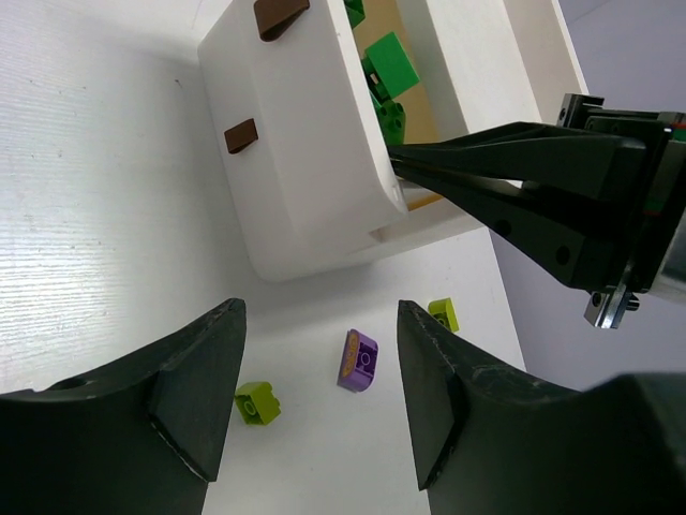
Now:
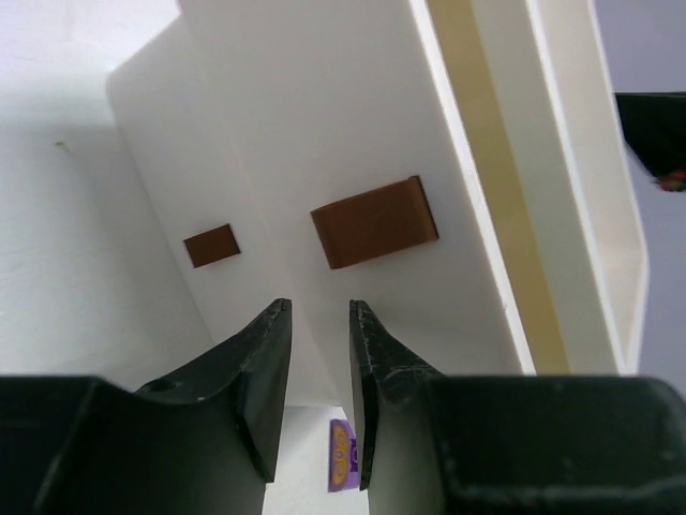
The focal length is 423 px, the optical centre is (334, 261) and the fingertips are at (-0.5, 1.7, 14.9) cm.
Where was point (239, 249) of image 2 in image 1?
[257, 136]
